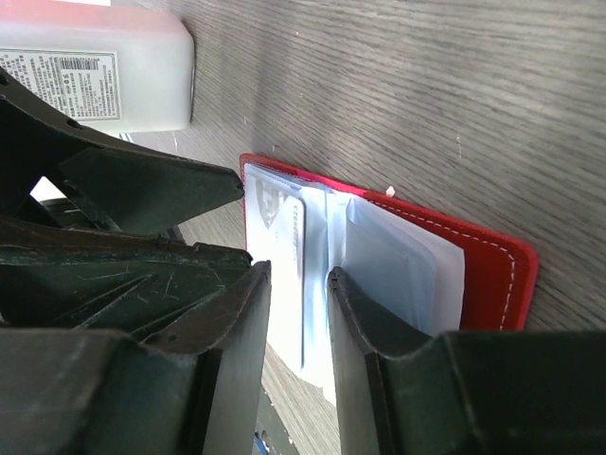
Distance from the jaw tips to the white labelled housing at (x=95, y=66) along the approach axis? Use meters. 0.137
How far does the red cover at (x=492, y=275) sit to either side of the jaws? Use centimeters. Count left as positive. -5.1
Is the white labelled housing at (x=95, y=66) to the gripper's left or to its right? left
